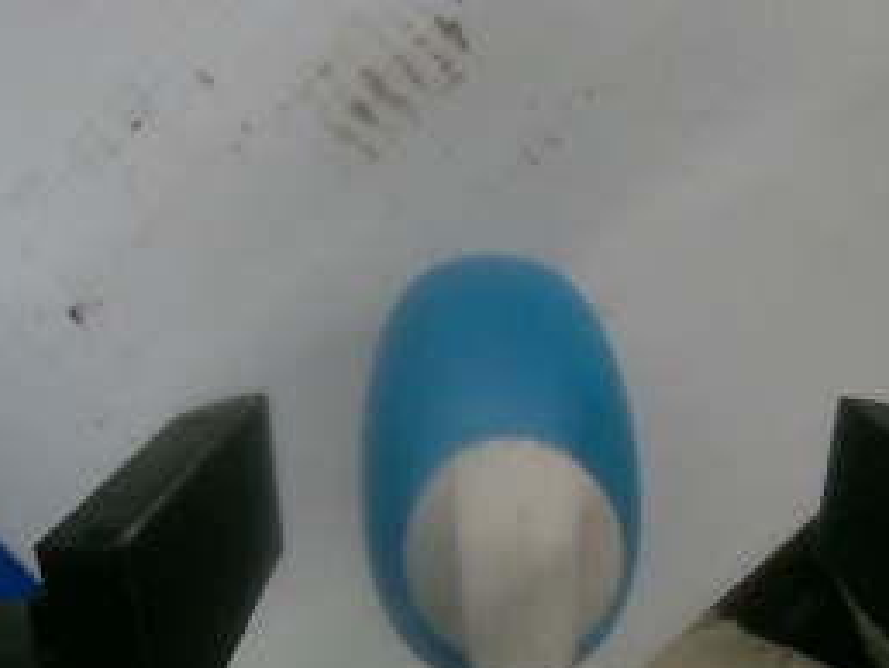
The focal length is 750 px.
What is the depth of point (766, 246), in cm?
29.3
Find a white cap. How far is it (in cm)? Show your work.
Location: (515, 542)
Edges: (437, 630), (596, 482)
Apparent size = √((596 - 437)² + (630 - 482)²) = 217 px
Real size ≈ 3.2 cm
Distance from the camera = focal length · real size / apparent size = 750 · 3.2 / 217 = 11.1 cm
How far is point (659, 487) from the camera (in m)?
0.301
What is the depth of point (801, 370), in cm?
29.8
